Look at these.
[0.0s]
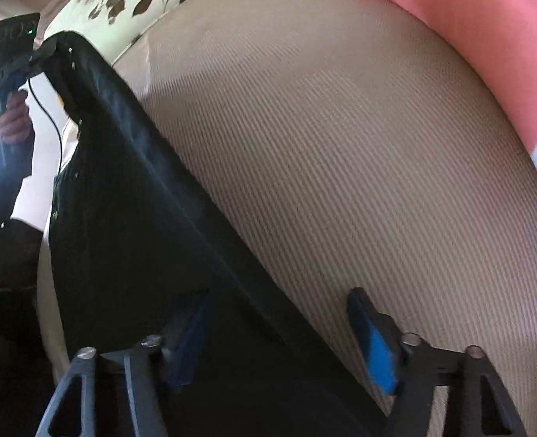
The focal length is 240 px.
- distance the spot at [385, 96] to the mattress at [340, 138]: 3.7 cm.
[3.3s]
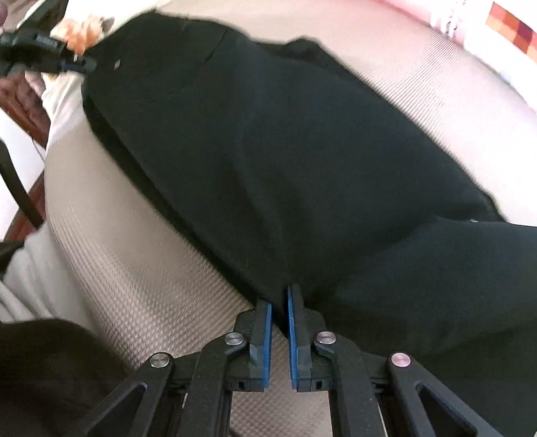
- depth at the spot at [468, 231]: 11.3 cm.
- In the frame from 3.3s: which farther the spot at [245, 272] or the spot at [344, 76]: The spot at [344, 76].
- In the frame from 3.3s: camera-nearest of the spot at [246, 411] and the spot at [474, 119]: The spot at [246, 411].
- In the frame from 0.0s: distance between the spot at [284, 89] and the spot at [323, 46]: 4.4 cm.
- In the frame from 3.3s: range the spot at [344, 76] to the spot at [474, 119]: 16.4 cm.
